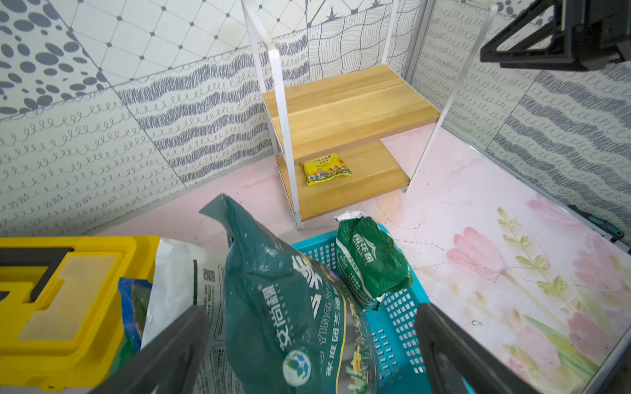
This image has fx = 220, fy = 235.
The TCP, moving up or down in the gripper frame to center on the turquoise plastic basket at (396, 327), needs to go 28.0cm down.
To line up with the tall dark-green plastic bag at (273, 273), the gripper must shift left.
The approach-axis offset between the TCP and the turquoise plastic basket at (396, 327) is 17.9cm.
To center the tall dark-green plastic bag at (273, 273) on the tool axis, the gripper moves 2.8cm left and 3.4cm down.
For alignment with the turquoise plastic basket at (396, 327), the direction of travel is right.
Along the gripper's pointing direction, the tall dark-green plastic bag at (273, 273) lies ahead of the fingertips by 5.7cm.
